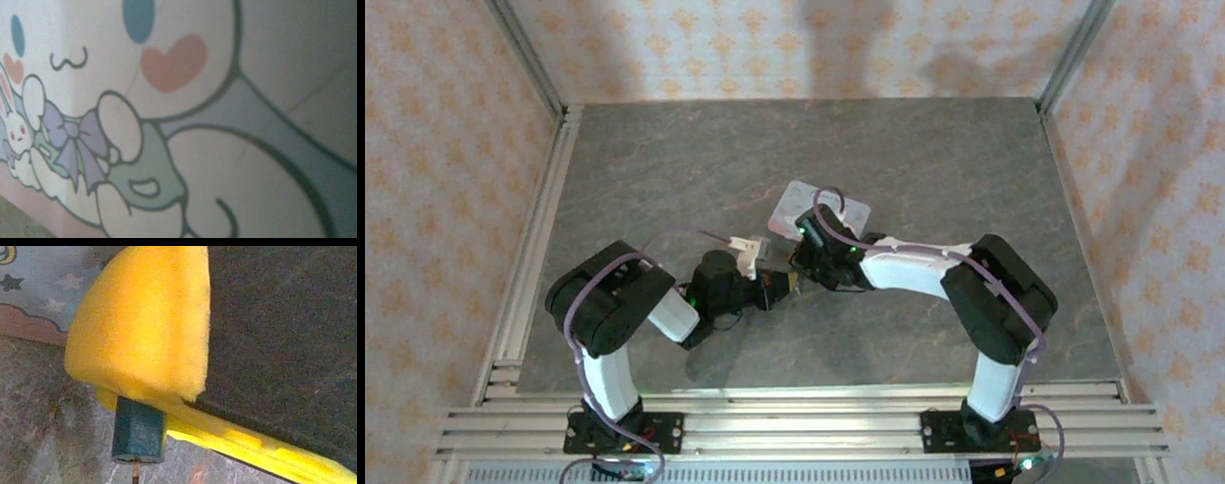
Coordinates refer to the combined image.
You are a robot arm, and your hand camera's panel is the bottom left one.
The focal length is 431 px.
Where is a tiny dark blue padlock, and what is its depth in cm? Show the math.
Pixel: (137, 428)
Edge pixels: (113, 429), (165, 433)
Size in pixels = sqrt((165 - 113)^2 + (433 - 429)^2) = 52 px
True size: about 1.1 cm
Depth = focal length * true size / size in pixels = 431 * 1.1 / 52 = 9.1 cm
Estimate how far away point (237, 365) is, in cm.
6.6
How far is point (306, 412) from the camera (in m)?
0.060
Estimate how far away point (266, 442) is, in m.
0.066
